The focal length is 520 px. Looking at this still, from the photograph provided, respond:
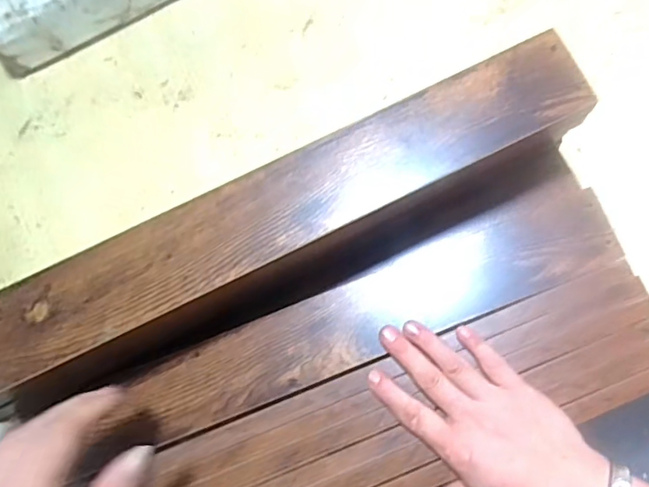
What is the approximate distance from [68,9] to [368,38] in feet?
0.868

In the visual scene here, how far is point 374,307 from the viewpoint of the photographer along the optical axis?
391 millimetres

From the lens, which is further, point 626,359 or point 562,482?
point 626,359

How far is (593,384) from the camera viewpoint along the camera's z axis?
0.348 m

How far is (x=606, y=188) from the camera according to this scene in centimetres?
43.0

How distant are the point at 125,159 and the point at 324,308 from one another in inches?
9.96

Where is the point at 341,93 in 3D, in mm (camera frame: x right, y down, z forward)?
(20, -142, 505)

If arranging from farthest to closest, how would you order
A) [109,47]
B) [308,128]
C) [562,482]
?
[109,47], [308,128], [562,482]

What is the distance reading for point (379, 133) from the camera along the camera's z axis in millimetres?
336

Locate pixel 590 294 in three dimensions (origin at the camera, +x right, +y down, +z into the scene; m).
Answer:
(0.200, 0.038, 0.360)

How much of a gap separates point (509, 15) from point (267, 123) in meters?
0.254

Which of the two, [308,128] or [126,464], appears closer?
[126,464]

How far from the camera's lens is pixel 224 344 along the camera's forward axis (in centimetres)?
41.0

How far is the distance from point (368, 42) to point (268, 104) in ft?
0.370

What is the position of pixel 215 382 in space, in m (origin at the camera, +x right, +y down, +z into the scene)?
(-0.077, 0.103, 0.404)

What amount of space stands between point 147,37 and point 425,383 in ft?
1.421

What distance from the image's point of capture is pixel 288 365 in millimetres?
395

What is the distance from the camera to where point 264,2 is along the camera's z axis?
536 millimetres

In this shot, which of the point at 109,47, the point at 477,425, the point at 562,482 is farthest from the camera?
the point at 109,47

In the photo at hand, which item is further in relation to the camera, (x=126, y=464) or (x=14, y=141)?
(x=14, y=141)

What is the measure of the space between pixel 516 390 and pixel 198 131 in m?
0.368

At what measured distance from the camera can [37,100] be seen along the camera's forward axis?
558 mm

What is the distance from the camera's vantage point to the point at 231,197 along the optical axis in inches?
13.70
